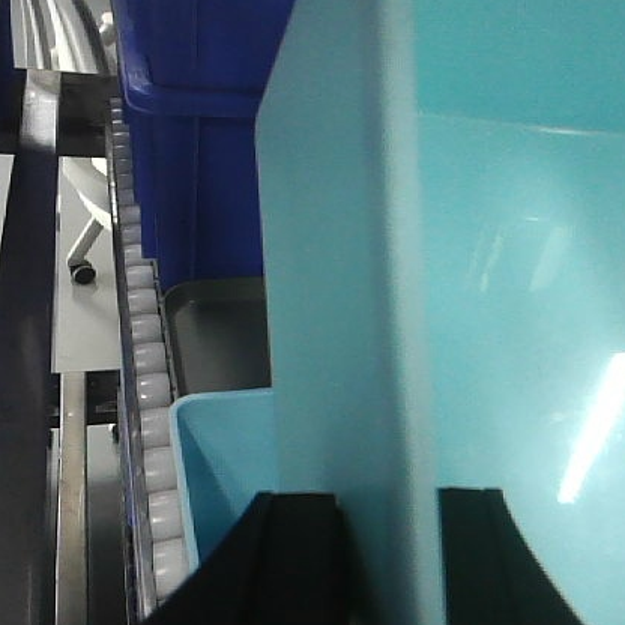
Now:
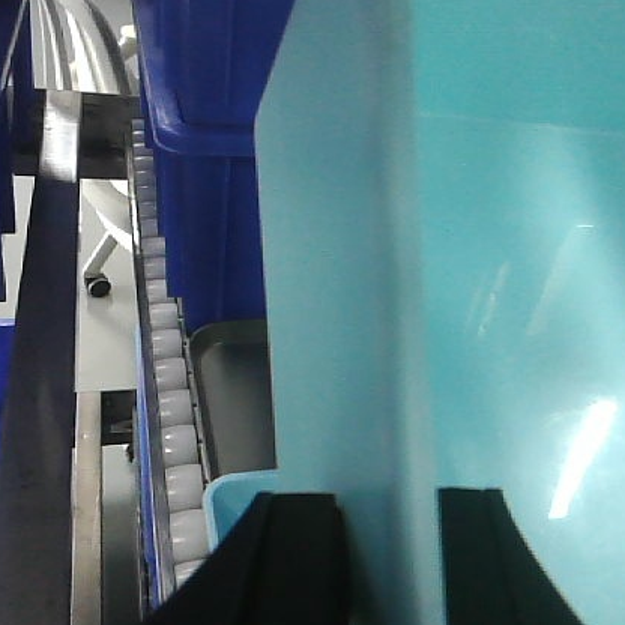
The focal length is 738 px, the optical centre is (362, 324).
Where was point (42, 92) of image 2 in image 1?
[23, 71]
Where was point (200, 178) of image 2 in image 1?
[170, 138]
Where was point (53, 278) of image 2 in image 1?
[32, 239]
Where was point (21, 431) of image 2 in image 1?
[2, 373]
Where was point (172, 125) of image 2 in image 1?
[143, 86]
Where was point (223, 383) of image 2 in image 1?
[196, 337]
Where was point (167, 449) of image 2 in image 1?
[142, 395]
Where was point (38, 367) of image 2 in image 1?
[18, 317]
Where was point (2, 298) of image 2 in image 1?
out of view
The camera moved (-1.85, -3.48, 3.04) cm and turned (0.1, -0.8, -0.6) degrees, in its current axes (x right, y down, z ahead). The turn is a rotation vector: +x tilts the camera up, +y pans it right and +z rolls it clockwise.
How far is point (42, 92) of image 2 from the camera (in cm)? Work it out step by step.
Same point in image 1: (23, 71)
Lens distortion: small
Without the rotation = (23, 71) rotated by (-0.1, 0.8, 0.6) degrees = (38, 71)
Parallax in y = 71 - 92 = -21 px
Pixels from centre = 71 - 324 = -253 px
Depth = (focal length * move down - pixels from centre * move ahead) / parallax = (738 * (-3.48) - (-253) * 3.04) / (-21) = (-2568.24 - (-769.12)) / (-21) = -1799.12 / (-21) = 85.7 cm
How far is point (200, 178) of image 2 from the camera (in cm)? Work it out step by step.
Same point in image 1: (170, 138)
Lens distortion: small
Without the rotation = (170, 138) rotated by (-0.1, 0.8, 0.6) degrees = (183, 138)
Parallax in y = 138 - 178 = -40 px
Pixels from centre = 138 - 324 = -186 px
Depth = (focal length * move down - pixels from centre * move ahead) / parallax = (738 * (-3.48) - (-186) * 3.04) / (-40) = (-2568.24 - (-565.44)) / (-40) = -2002.8 / (-40) = 50.1 cm
